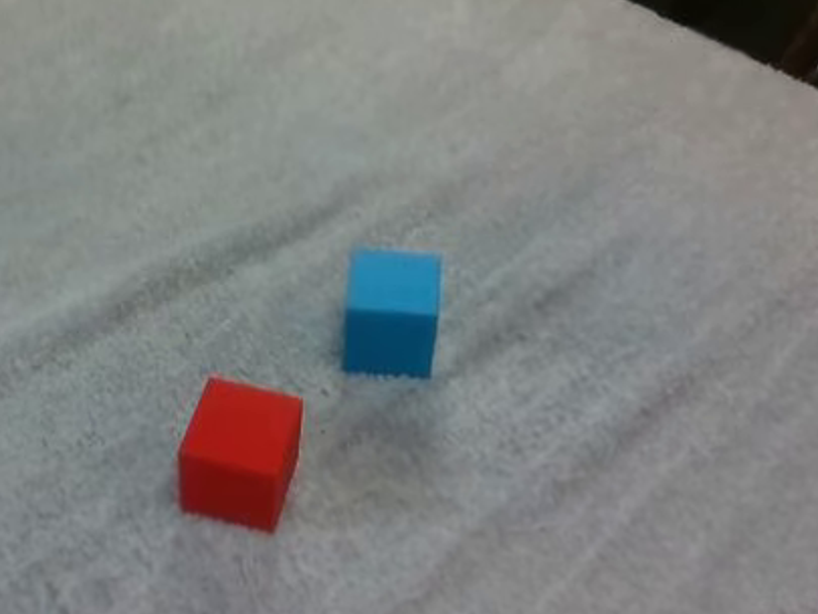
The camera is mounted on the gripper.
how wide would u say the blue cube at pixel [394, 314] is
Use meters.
My estimate is 0.039m.
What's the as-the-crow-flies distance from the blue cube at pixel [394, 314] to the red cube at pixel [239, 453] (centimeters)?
About 9.8cm.
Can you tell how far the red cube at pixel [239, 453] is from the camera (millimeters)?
453mm, roughly.
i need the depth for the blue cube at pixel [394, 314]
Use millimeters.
The camera is 506mm from the blue cube at pixel [394, 314].
